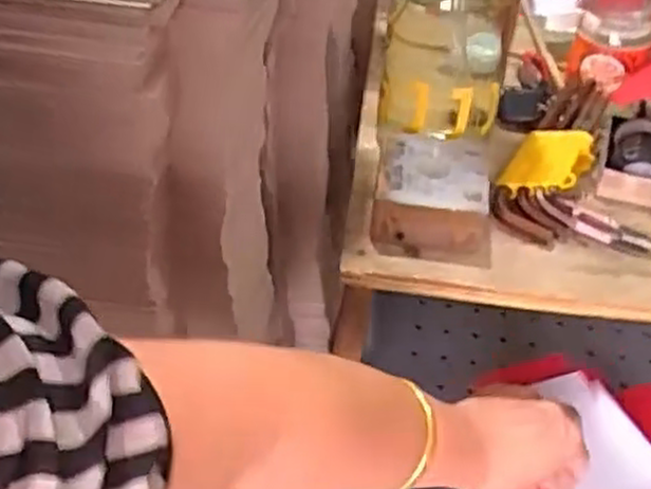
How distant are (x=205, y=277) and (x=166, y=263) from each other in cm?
2.3

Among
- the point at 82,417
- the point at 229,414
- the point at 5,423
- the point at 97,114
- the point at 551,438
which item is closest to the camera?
the point at 5,423

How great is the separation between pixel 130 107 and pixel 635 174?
0.379 m

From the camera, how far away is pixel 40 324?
24.4 cm

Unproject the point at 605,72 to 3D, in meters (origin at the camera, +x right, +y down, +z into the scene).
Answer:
(0.216, -0.132, 0.634)

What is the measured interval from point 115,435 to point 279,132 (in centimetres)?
36.8

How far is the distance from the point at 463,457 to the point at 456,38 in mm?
393

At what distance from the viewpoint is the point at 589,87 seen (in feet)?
2.102

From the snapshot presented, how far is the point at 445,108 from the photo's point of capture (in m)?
0.665

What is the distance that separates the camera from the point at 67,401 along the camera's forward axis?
0.226 meters

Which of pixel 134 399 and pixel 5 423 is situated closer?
pixel 5 423

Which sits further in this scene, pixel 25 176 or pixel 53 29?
pixel 25 176

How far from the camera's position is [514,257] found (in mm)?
540

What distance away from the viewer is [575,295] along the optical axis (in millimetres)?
516

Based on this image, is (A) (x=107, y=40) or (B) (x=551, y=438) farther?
(B) (x=551, y=438)

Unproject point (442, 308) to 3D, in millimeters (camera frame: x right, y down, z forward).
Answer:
(105, 57, 739)

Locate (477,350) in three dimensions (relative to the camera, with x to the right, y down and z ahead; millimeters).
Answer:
(133, 93, 720)

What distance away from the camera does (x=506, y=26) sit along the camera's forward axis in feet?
1.821

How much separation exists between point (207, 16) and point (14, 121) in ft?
0.315

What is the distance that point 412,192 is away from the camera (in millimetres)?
519

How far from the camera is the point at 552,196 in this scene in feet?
1.825

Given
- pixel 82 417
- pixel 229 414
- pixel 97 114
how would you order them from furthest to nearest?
pixel 97 114 → pixel 229 414 → pixel 82 417

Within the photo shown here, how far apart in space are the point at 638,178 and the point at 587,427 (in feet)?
0.615
